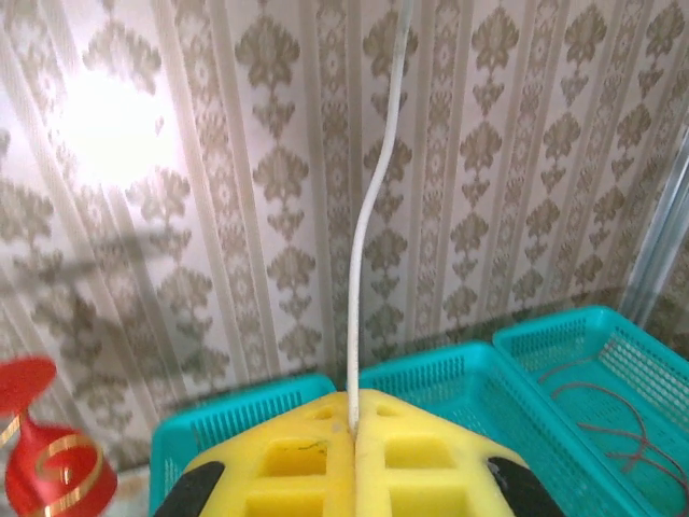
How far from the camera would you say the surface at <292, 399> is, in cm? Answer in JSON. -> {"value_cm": 64.9}
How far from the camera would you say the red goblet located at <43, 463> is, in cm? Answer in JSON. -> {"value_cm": 37.5}
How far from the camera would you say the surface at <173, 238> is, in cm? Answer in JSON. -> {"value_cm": 50.5}
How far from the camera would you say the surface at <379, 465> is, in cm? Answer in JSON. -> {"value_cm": 6.4}
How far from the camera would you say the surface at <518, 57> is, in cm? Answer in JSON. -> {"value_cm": 53.7}
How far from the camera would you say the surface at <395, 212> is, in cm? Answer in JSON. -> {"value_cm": 59.2}
